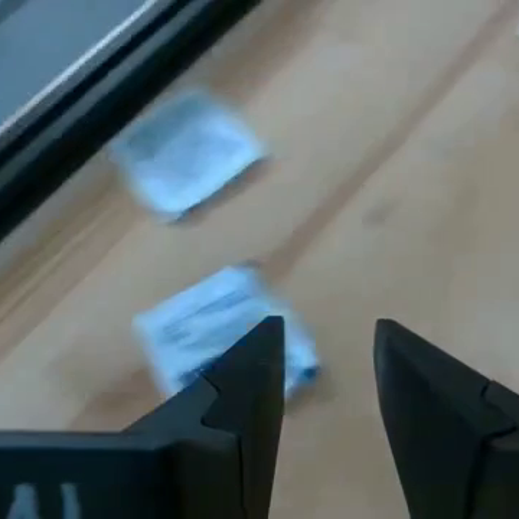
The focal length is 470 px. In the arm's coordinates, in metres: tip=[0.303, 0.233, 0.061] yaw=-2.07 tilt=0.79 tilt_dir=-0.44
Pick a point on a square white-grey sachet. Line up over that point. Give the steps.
Square white-grey sachet: pixel (209, 325)
Spot straight below the gripper: (336, 388)
Offset right in the picture ≈ -0.044 m
Offset up in the picture ≈ 0.023 m
Picture right, in the arm's axes = (cos(yaw), sin(yaw)) = (cos(-2.07), sin(-2.07)) = (-0.479, -0.878)
Picture up, in the arm's axes = (-sin(yaw), cos(yaw)) = (0.878, -0.479)
Move = offset right × picture right + offset up × picture up = -0.044 × (-0.479, -0.878) + 0.023 × (0.878, -0.479) = (0.041, 0.028) m
Target = tip + move = (0.303, 0.233) + (0.041, 0.028) = (0.344, 0.261) m
Distance to move = √(0.041² + 0.028²) = 0.050 m
Lined up before the move (within 0.02 m)? 0.050 ≥ 0.02, so no
